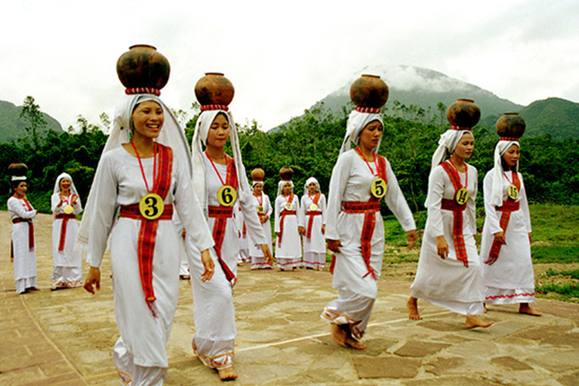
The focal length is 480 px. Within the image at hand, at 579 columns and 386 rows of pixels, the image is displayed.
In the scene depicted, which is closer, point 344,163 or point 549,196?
point 344,163

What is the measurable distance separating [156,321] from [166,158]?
1.09 m

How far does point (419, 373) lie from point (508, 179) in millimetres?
3342

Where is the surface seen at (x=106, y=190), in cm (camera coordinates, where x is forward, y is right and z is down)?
(317, -120, -2)

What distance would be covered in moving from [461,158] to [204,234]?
3.32 m

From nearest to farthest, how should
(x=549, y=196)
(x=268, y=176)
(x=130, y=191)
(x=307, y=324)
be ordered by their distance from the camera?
(x=130, y=191), (x=307, y=324), (x=549, y=196), (x=268, y=176)

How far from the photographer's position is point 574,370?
3.63 metres

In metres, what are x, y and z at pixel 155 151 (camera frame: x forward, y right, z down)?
(3.34, -0.93, -0.28)

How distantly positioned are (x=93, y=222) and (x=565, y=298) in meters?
6.30

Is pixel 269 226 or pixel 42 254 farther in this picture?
pixel 42 254

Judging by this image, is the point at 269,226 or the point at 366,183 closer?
the point at 366,183

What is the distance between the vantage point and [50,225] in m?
26.5

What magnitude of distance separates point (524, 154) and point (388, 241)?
11.9 meters

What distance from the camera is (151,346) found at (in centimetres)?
299

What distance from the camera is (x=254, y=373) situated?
12.2 feet

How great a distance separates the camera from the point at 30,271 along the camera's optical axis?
8570mm

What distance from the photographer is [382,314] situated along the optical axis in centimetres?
568

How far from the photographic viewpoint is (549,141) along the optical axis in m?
29.2

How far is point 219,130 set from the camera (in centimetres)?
423

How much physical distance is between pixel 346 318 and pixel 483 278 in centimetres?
224

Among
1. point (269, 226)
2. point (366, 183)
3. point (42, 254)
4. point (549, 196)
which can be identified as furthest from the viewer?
point (549, 196)

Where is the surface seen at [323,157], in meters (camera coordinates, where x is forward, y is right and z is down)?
(27.20, 1.89, -1.97)

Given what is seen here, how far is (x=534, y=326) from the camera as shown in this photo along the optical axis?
4988mm
